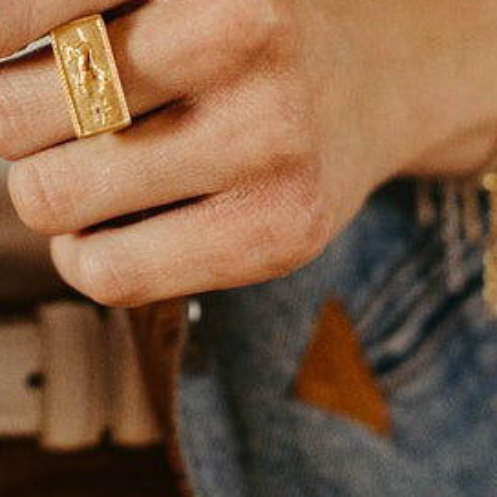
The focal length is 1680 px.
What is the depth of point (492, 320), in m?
0.47
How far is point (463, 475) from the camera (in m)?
0.45
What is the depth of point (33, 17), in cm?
31.9
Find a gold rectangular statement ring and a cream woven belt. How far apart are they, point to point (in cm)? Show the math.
Gold rectangular statement ring: pixel (90, 75), depth ~ 32.4 cm
Cream woven belt: pixel (19, 366), depth ~ 42.8 cm
Difference across the image ~ 6.9 cm
Depth difference = 42.8 - 32.4 = 10.4 cm
Straight-line distance = sqrt(difference across the image**2 + depth difference**2) = sqrt(6.9**2 + 10.4**2) = 12.5 cm
